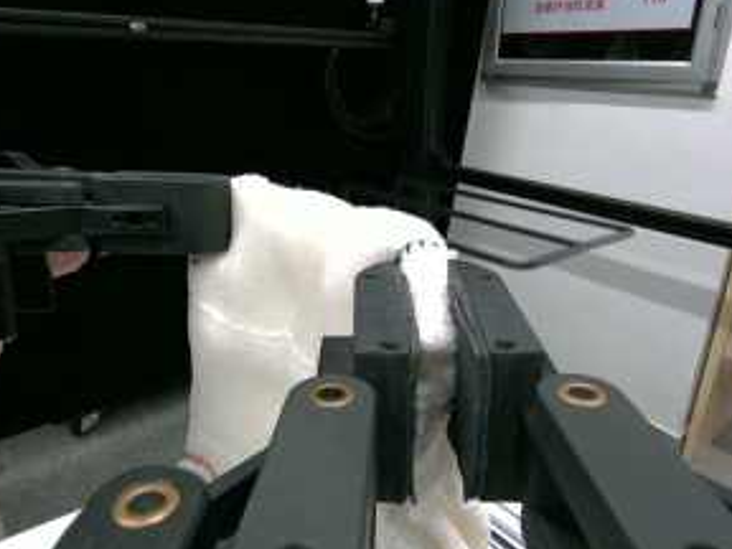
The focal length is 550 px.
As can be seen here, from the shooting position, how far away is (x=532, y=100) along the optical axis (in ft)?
4.936

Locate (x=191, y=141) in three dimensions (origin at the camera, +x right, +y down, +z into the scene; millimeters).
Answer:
(-401, -308, 1279)

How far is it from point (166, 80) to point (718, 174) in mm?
1223

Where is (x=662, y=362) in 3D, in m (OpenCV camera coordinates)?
(0.756, 0.224, 1.393)

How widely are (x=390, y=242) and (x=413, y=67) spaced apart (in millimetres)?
1384

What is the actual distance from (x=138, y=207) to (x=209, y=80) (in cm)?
119.5

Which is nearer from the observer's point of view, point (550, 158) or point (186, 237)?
point (186, 237)

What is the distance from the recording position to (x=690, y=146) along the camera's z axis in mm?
1229

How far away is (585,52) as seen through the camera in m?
1.361

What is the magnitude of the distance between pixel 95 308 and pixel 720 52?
153.2 centimetres

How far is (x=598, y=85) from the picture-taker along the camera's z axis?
1.356 m

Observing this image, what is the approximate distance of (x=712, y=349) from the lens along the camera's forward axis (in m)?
1.311

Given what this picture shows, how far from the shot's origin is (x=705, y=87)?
3.842 feet

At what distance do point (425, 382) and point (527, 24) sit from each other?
157.3cm

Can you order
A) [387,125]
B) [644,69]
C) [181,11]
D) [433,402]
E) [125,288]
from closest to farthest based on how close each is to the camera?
[433,402]
[181,11]
[644,69]
[125,288]
[387,125]

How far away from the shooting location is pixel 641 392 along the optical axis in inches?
57.19

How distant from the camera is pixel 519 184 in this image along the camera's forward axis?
1271 millimetres

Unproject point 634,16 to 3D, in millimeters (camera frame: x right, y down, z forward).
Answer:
(617, -593, 1248)

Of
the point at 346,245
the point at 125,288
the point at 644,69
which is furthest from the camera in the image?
the point at 125,288

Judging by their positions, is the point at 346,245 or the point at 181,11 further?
the point at 181,11

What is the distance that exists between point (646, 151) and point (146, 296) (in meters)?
1.297

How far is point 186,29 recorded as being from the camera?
108.0 cm

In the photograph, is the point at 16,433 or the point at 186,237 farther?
the point at 16,433
